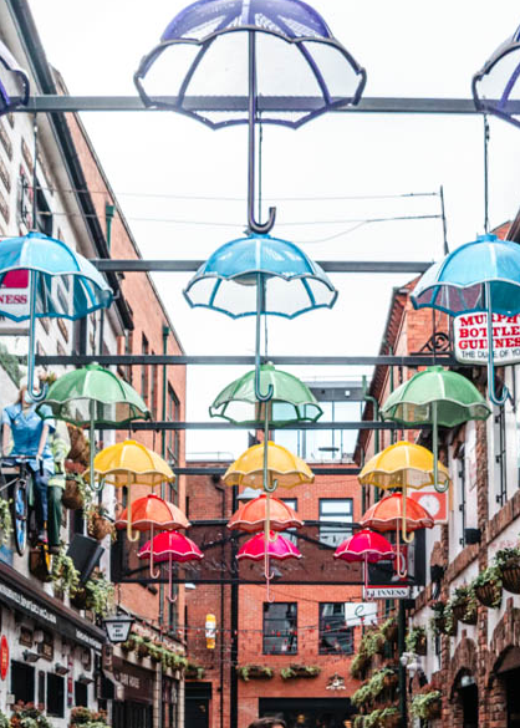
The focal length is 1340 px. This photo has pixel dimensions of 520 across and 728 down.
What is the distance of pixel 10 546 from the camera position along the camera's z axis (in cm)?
1480

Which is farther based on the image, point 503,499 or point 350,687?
point 350,687

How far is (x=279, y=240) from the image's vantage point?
10.1 metres

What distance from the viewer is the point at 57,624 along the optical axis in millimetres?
17369

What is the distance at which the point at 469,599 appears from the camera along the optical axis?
16.0m

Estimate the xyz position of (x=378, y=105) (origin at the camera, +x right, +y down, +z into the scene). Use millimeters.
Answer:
(733, -1582, 8495)

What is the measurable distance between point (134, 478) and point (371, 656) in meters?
15.5

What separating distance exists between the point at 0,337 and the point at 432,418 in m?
4.99

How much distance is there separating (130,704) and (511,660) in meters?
14.7

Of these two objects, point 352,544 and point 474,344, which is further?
point 352,544

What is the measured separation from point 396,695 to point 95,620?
283 inches

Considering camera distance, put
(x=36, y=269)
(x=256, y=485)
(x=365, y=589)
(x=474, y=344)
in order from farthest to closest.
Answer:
(x=365, y=589), (x=256, y=485), (x=474, y=344), (x=36, y=269)

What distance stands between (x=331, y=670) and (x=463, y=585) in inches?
994

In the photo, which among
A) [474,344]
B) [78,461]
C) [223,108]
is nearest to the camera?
[223,108]

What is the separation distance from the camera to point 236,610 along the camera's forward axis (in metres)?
41.0

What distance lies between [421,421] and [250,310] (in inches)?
112

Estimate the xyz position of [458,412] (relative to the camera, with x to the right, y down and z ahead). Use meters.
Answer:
(2.00, 0.49, 13.50)

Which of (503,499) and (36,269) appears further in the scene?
(503,499)

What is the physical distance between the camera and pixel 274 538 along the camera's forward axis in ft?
63.8

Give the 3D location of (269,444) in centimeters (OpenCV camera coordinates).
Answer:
(10, 88, 1447)

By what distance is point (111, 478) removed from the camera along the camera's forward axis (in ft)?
52.5

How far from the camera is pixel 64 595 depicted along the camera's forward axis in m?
18.4

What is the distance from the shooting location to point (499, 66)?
27.5ft
